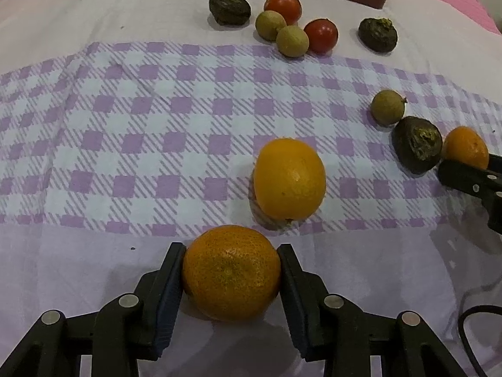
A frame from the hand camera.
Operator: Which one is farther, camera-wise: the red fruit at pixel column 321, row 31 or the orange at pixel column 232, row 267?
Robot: Looks like the red fruit.
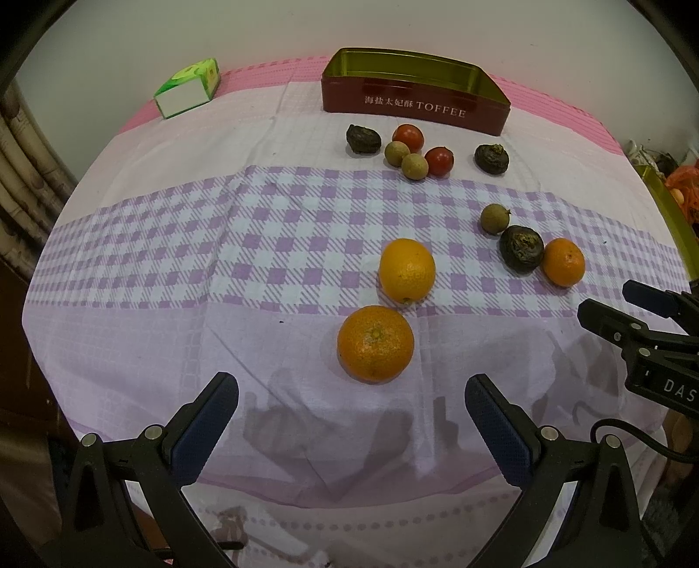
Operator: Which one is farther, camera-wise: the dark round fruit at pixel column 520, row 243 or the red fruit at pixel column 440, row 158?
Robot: Looks like the red fruit.
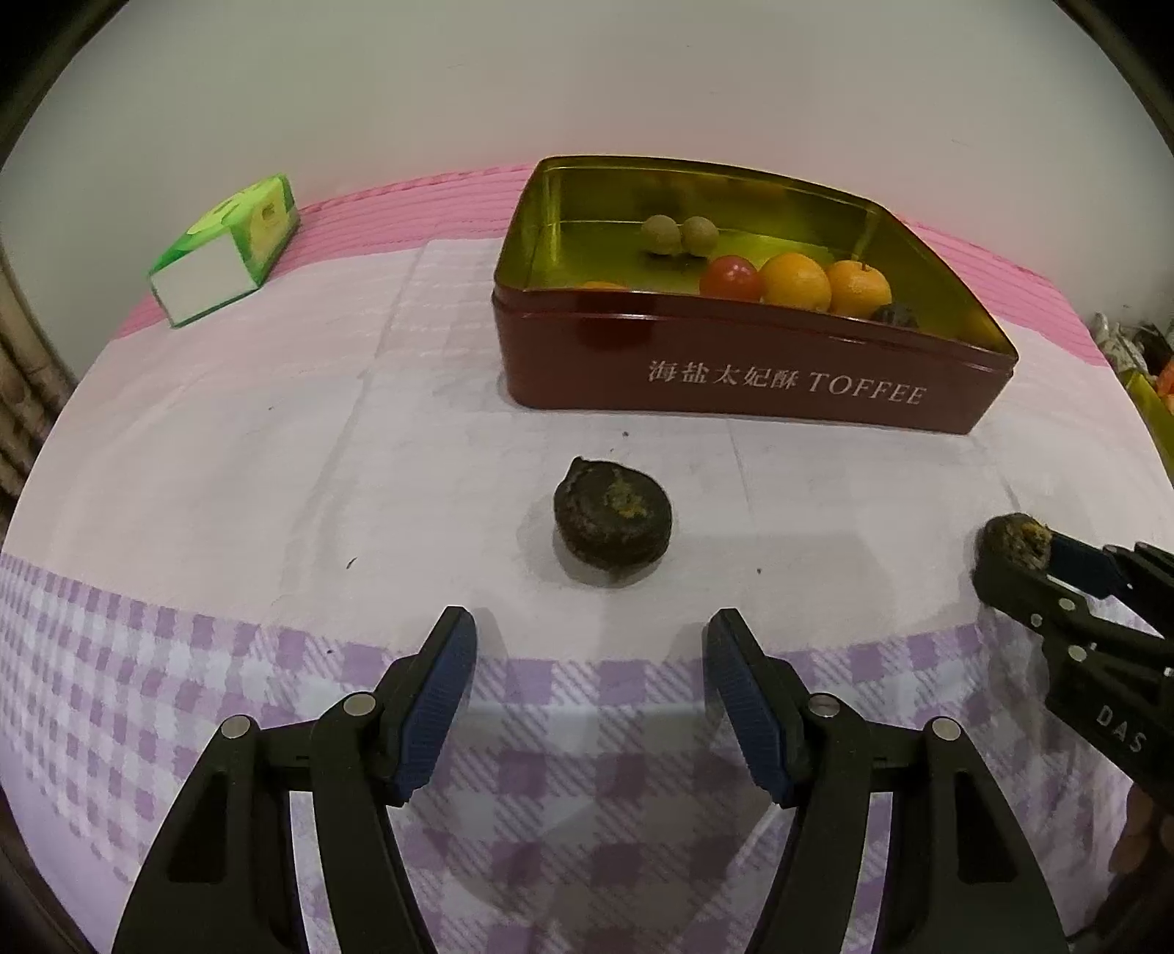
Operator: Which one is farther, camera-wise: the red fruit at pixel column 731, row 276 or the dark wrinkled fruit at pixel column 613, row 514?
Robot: Looks like the red fruit.
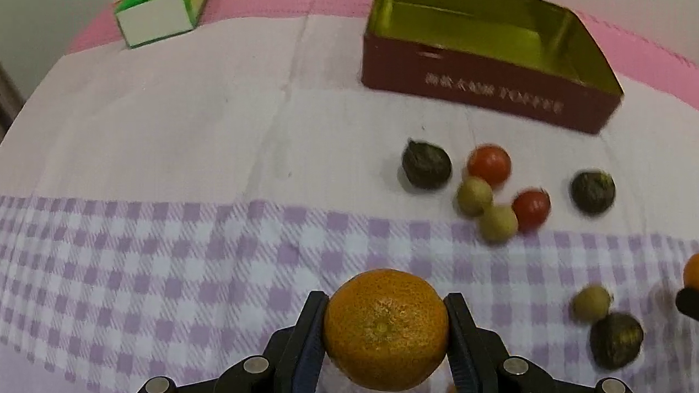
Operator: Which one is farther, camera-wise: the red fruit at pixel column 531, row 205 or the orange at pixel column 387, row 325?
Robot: Looks like the red fruit.
